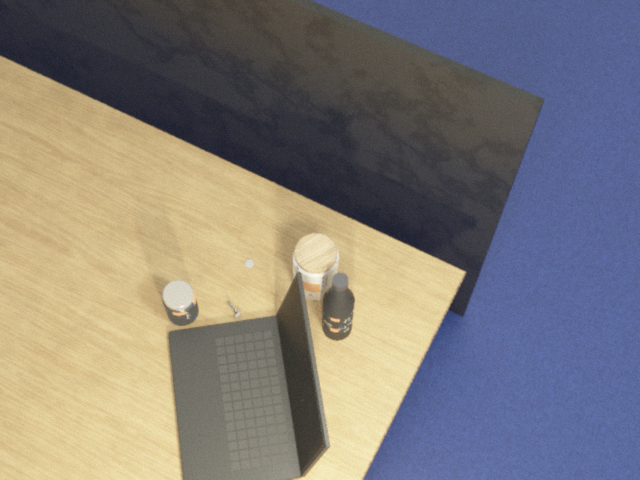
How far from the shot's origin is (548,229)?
9.226 feet

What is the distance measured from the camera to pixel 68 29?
2413 millimetres

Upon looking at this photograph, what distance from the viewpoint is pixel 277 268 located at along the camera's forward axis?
2071 mm

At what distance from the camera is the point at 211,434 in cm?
190.8

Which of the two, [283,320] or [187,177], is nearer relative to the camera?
[283,320]

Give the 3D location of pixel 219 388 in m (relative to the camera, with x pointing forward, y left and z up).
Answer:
(1.947, 0.193, -0.285)

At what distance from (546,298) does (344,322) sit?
978 mm

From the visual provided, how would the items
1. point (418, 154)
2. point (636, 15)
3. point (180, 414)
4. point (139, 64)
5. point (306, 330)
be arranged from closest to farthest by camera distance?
point (306, 330)
point (180, 414)
point (418, 154)
point (139, 64)
point (636, 15)

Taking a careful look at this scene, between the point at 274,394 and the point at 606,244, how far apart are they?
1.25 metres

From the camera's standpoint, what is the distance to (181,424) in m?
1.92

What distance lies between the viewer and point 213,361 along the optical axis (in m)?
1.97

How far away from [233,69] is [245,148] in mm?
323

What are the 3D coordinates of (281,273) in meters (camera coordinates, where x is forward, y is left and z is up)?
(2.066, 0.078, -0.068)

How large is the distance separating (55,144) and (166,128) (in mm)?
458

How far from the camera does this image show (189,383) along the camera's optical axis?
6.400 ft

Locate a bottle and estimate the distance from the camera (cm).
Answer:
[338,309], 186.9 cm

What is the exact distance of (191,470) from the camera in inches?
73.93

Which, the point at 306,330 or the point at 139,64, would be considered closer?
the point at 306,330
